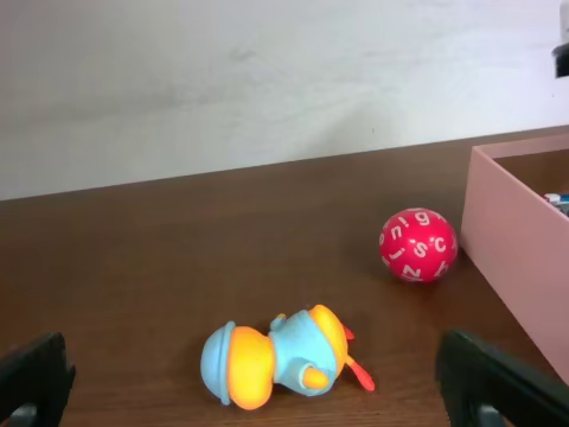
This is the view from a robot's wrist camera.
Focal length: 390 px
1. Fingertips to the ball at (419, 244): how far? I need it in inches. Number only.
10.2
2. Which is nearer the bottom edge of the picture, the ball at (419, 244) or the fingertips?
the fingertips
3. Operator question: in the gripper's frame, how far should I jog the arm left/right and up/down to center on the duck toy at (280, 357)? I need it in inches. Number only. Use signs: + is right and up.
0.6, -4.8
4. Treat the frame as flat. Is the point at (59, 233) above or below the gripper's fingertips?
above
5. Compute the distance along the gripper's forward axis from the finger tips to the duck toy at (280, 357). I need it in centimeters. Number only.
11.5
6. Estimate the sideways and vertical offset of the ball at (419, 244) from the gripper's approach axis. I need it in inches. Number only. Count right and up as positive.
5.3, -3.5
